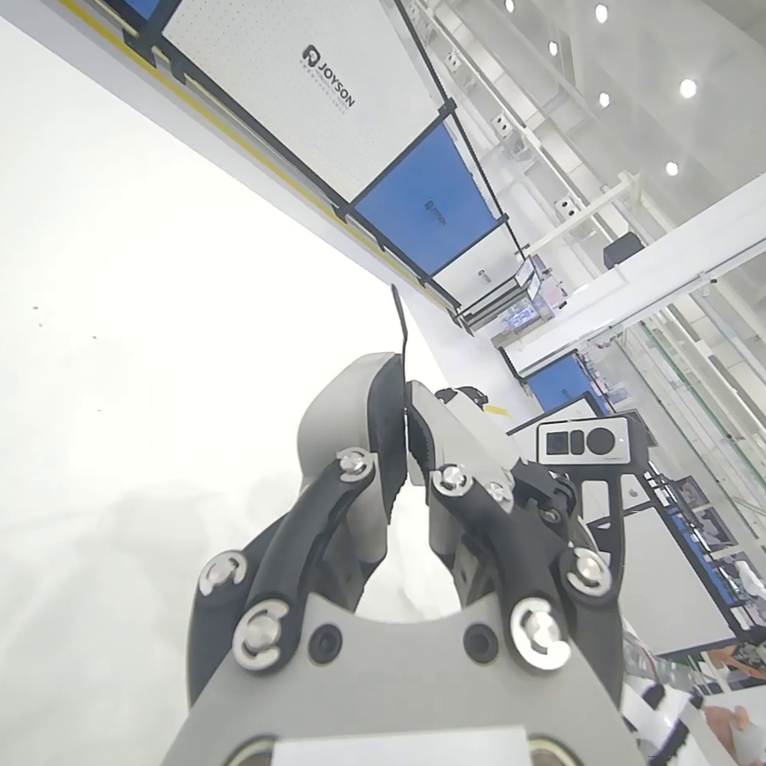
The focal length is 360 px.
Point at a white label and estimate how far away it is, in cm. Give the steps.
Location: (458, 757)
Edge pixels: (273, 757), (529, 757)
Size in the image = 529 - 273 = 256 px
Real size: about 3.3 cm
Distance = focal length * real size / size in the image = 360 * 3.3 / 256 = 4.6 cm
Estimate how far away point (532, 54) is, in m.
4.76
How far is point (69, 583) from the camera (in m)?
0.16
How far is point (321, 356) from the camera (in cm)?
41.1
